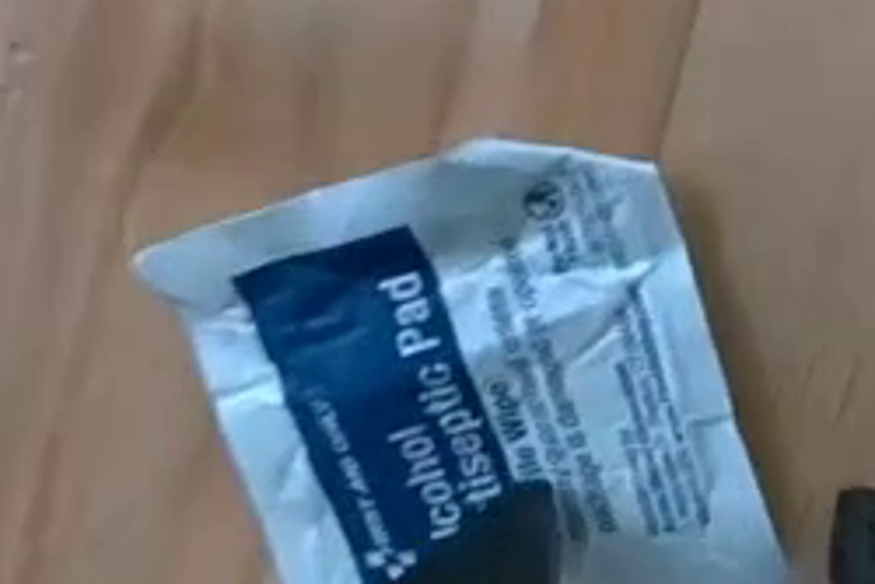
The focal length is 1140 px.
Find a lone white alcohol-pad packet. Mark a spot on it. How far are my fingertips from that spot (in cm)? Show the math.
Where the fingertips would meet: at (711, 543), depth ≈ 11.0 cm
Lone white alcohol-pad packet: at (477, 421), depth ≈ 11.5 cm
Ahead = object depth - fingertip depth = 11.5 - 11.0 = 0.5 cm
Right of the fingertips ≈ -2.3 cm
Down from the fingertips ≈ -1.1 cm
Distance = sqrt(ahead^2 + right^2 + down^2) = sqrt(0.5^2 + (-2.3)^2 + (-1.1)^2) = 2.6 cm
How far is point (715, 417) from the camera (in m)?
0.111
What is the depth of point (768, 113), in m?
0.106
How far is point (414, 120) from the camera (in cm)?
10.9
